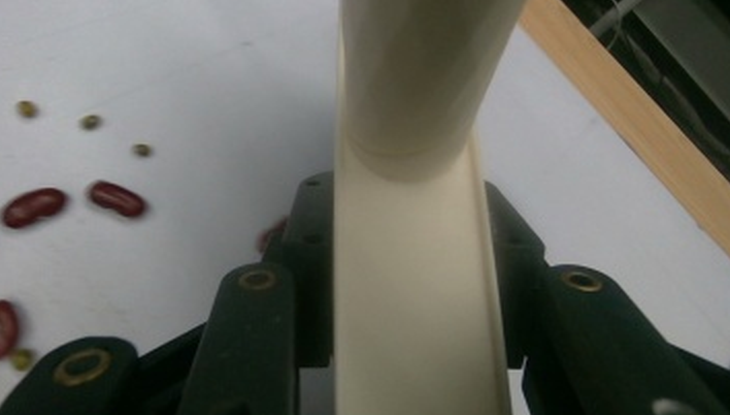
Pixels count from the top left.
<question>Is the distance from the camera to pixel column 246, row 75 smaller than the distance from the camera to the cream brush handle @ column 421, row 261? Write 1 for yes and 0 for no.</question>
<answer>0</answer>
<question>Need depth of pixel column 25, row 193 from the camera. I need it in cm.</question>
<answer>12.4 centimeters</answer>
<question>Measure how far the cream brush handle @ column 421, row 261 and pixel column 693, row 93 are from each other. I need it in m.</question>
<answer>1.665 meters</answer>
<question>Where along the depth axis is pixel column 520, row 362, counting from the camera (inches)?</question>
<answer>3.1 inches</answer>
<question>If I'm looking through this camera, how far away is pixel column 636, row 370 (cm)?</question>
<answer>5.5 centimeters</answer>
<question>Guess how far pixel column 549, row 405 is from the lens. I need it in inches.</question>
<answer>2.7 inches</answer>
